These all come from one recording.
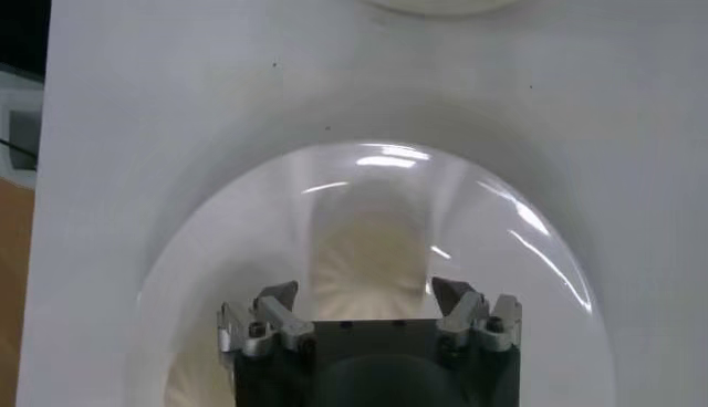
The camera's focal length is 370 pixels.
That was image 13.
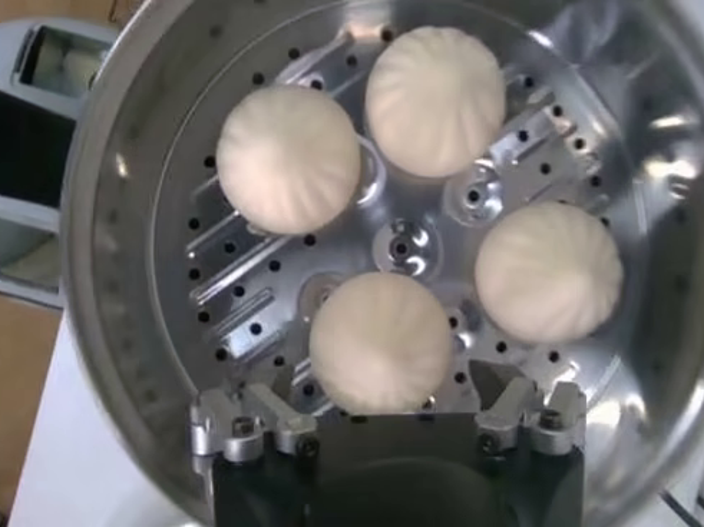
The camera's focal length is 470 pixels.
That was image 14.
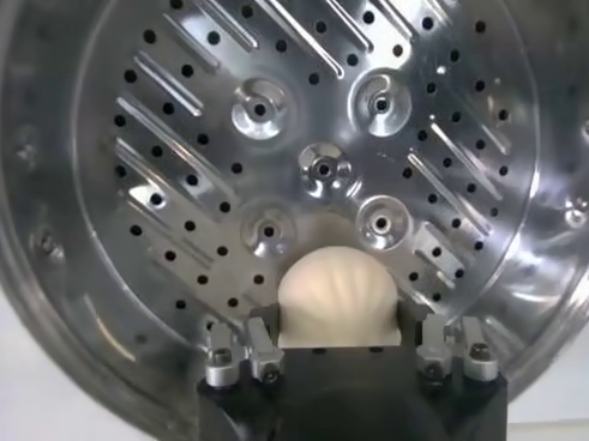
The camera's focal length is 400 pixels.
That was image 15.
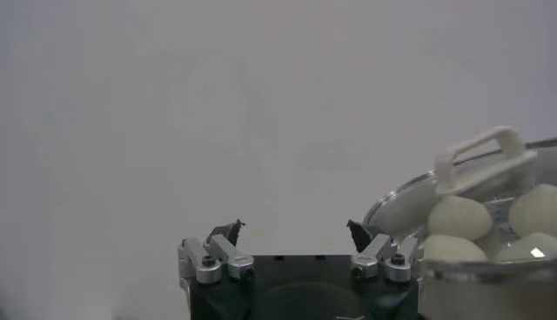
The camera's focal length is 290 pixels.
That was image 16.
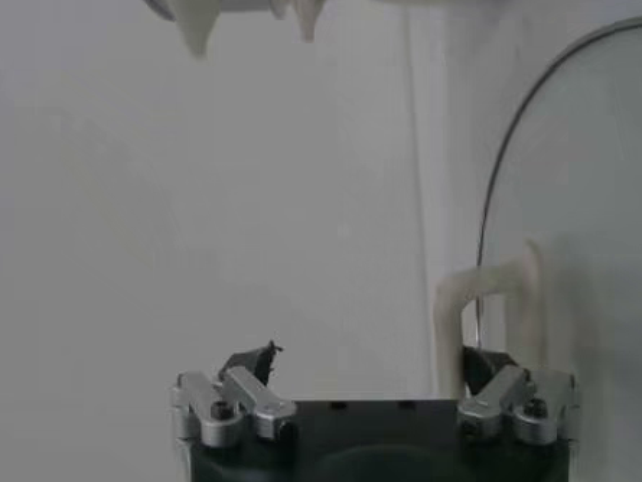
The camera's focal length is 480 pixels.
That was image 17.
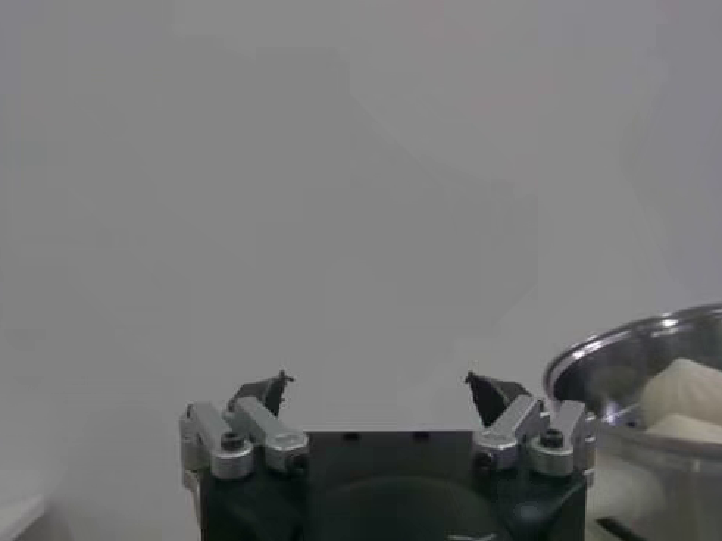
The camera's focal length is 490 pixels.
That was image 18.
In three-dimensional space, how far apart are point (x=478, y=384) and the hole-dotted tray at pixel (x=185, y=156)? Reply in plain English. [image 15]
Around 7.5 inches.
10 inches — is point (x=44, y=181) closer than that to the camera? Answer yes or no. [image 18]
no
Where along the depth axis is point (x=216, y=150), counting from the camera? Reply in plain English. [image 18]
Estimated at 23.5 inches.
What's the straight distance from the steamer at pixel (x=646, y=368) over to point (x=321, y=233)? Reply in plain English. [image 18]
That's roughly 14.9 inches.
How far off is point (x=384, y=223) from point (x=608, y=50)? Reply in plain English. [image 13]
roughly 8.6 inches
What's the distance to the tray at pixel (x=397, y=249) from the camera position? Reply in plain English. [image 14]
Estimated at 10.6 inches.
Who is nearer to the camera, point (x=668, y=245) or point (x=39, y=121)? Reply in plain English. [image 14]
Point (x=668, y=245) sits closer.
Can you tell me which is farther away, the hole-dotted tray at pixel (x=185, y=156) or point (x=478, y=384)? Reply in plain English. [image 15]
It would be the hole-dotted tray at pixel (x=185, y=156).
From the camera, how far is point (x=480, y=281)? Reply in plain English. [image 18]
The camera is 24.9 inches from point (x=480, y=281).
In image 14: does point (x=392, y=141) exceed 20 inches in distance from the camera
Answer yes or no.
no
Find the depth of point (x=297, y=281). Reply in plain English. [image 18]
24.3 inches or so.
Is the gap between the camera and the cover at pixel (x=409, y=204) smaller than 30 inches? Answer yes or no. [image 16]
yes
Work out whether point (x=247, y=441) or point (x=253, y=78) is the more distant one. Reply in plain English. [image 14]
Looks like point (x=253, y=78).
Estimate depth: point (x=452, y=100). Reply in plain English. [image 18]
24.0 inches from the camera.
